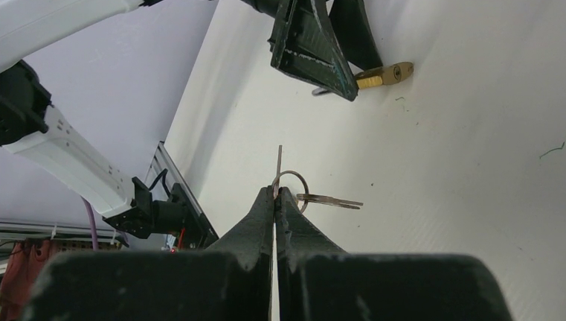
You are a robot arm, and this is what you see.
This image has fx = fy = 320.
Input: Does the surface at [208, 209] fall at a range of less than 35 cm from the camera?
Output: No.
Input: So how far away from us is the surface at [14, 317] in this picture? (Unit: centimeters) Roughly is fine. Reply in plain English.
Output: The surface at [14, 317] sits 79 cm from the camera.
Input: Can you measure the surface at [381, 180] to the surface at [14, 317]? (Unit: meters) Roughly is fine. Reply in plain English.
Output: The surface at [381, 180] and the surface at [14, 317] sit about 0.97 m from each other.
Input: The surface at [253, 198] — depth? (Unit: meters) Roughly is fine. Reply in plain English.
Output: The surface at [253, 198] lies at roughly 0.49 m from the camera.
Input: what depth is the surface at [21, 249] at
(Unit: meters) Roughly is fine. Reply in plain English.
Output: The surface at [21, 249] has a depth from the camera of 0.80 m.
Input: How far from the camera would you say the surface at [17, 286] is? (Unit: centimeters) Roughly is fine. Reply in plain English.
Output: The surface at [17, 286] appears at a camera distance of 78 cm.
